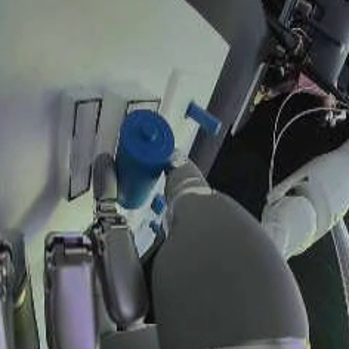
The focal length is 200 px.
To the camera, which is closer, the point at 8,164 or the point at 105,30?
the point at 8,164

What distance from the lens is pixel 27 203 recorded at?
0.097 m

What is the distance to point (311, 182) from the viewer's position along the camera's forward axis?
33.4 cm

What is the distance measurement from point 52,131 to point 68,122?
0.42 inches

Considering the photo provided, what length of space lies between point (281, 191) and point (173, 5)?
32.4 centimetres

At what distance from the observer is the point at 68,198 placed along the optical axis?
0.388 ft

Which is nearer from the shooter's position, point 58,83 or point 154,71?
point 58,83

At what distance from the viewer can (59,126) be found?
99mm

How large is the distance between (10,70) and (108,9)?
0.191 feet

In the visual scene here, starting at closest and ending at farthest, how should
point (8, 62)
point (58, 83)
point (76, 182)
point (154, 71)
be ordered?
point (8, 62) < point (58, 83) < point (76, 182) < point (154, 71)

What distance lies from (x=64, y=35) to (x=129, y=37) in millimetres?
48

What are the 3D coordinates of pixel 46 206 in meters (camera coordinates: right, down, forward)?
(-0.084, 0.015, 0.113)

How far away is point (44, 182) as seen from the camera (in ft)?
0.344

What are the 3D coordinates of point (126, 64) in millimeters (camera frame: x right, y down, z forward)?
(-31, -61, 127)

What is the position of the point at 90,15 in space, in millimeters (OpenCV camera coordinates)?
(-40, -68, 86)

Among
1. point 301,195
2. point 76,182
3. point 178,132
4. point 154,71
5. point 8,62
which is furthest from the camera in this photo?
point 301,195

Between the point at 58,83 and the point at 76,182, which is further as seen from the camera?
the point at 76,182

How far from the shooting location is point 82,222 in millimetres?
160

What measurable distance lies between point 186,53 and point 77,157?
13.9 cm

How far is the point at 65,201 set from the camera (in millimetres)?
130

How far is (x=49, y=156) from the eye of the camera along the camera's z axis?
0.100 m

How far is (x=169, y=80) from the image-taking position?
0.185 m
